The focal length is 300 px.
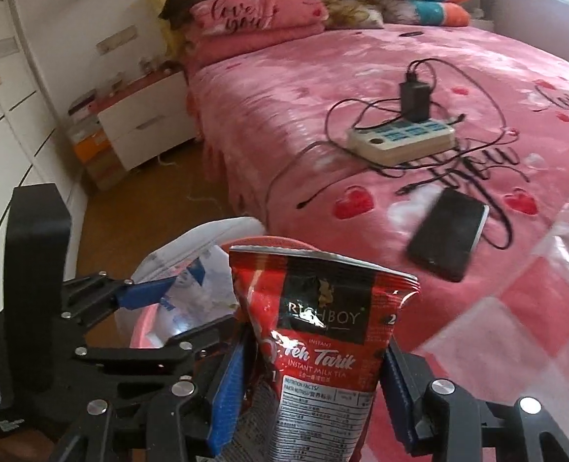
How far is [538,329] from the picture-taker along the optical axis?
123 millimetres

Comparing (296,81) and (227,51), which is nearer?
(296,81)

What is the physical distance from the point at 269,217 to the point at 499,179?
0.366 metres

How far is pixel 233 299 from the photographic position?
7.79 inches

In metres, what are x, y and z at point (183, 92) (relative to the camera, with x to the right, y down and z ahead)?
(-0.543, -0.732, 1.421)

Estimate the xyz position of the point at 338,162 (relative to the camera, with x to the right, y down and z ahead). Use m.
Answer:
(0.077, -0.102, 0.435)

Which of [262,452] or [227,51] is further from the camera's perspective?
[227,51]

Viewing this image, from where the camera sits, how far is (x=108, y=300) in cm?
18.7

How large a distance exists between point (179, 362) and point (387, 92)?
0.687 metres

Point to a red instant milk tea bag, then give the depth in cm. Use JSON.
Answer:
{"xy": [315, 371], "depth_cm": 9.1}

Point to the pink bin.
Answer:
(143,332)

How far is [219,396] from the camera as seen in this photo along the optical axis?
7.5cm

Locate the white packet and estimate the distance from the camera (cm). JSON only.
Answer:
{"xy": [197, 288], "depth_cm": 21.2}

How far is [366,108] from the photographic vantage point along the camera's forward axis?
1.866 ft

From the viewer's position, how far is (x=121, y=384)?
0.373ft

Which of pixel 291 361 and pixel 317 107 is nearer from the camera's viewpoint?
pixel 291 361

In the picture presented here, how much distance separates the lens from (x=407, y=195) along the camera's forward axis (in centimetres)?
35.3

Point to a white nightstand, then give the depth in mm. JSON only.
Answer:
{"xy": [143, 125], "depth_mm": 1437}

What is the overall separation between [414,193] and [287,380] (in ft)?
1.061

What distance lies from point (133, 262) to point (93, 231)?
18.62 inches

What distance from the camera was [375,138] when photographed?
1.368 ft
